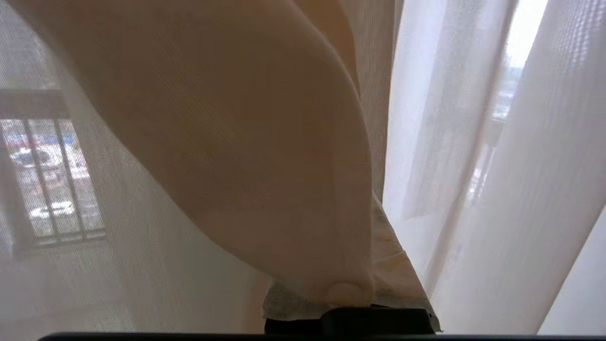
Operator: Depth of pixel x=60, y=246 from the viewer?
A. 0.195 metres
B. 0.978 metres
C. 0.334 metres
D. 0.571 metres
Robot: C
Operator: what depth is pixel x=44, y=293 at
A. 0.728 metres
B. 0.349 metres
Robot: B
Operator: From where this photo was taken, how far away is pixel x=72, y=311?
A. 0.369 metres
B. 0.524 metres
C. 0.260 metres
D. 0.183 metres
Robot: A
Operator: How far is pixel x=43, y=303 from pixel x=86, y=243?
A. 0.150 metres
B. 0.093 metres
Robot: B
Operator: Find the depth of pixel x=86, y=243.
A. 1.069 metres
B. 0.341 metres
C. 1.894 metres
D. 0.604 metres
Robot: B
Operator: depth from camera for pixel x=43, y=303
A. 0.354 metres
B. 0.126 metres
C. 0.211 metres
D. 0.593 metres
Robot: A
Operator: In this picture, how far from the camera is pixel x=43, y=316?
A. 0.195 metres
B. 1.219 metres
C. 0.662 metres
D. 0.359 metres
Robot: D
